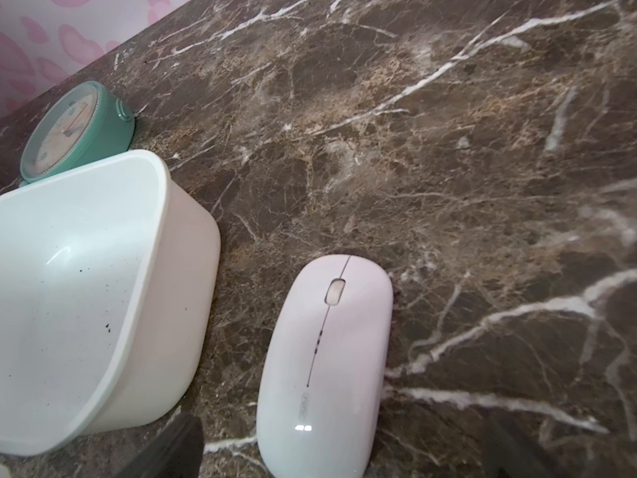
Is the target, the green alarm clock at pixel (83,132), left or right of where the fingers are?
left
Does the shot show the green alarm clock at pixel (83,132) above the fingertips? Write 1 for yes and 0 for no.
1
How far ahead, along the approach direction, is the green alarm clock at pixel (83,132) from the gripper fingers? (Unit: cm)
approx. 27.3 centimeters
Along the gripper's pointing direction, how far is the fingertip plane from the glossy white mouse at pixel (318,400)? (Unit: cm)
approx. 3.7 centimeters
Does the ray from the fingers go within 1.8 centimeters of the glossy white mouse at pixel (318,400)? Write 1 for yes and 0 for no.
0
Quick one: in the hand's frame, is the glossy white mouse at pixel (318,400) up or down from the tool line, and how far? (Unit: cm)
down by 3.2 centimeters
